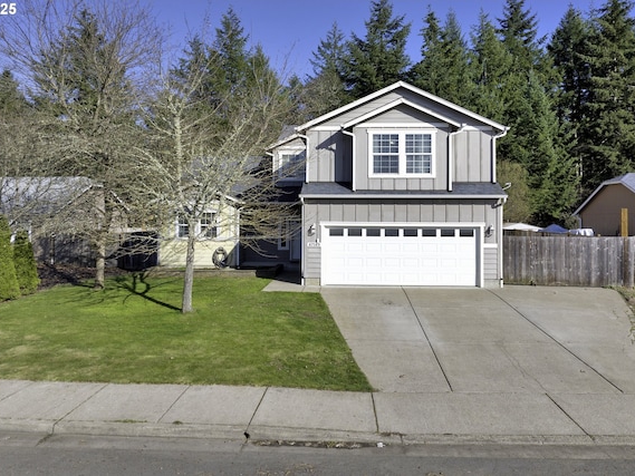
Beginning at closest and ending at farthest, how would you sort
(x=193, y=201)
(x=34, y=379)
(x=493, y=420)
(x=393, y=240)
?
(x=493, y=420) < (x=34, y=379) < (x=193, y=201) < (x=393, y=240)

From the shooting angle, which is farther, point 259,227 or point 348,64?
point 348,64

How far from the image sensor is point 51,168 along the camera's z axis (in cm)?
1500

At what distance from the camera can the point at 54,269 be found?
2033cm

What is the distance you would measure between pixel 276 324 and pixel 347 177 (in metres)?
7.25

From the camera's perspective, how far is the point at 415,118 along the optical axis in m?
15.0

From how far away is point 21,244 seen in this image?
1425cm

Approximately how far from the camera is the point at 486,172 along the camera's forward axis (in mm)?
15579

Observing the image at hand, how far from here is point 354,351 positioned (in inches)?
336

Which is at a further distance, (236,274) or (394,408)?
(236,274)

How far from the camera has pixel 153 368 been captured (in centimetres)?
726

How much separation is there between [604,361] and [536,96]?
28898mm

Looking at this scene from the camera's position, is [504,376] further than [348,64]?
No

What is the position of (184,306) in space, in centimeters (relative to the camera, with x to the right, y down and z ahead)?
(-309, 159, 1089)

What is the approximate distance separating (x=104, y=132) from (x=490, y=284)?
1263 centimetres

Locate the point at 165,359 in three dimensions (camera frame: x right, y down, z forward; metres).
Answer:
(-2.49, 2.00, 7.68)

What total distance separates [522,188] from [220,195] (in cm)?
2359

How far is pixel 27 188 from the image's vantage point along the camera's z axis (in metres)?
15.4

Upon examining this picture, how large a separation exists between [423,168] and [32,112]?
12.5 m

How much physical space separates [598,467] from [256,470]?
11.2ft

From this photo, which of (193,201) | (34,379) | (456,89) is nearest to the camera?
(34,379)

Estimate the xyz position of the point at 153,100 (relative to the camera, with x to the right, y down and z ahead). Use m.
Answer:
(-4.48, -3.75, 12.77)

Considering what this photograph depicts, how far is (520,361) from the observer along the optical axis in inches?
314
